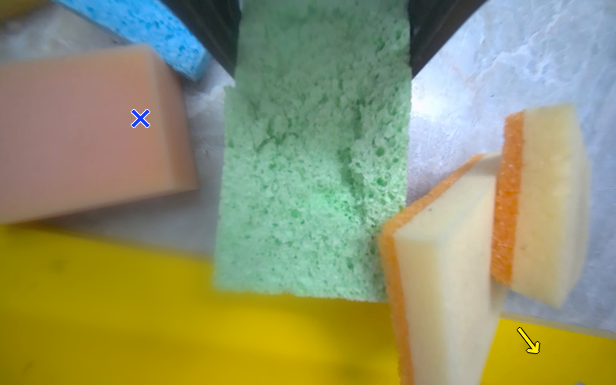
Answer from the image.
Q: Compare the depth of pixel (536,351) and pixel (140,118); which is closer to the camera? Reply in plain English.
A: Closer: pixel (140,118)
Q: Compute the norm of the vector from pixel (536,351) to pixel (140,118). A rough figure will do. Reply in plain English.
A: Best guess: 11 inches.
